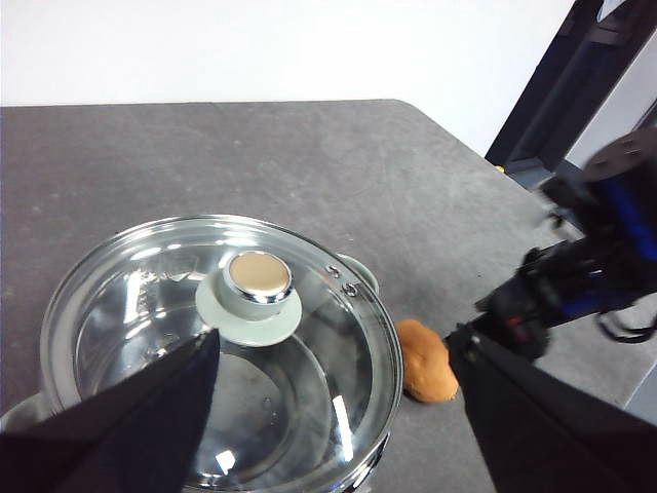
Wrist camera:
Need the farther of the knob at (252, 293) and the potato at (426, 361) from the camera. The potato.
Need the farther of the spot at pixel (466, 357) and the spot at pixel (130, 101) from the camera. The spot at pixel (130, 101).
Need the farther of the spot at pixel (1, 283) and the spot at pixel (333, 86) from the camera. The spot at pixel (333, 86).
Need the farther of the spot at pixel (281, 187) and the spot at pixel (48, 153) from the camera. The spot at pixel (281, 187).
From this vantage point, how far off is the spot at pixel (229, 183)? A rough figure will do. About 69 centimeters.
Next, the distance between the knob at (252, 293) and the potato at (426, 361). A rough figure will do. About 26 centimeters.
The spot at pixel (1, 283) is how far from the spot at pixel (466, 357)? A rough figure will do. About 48 centimeters.
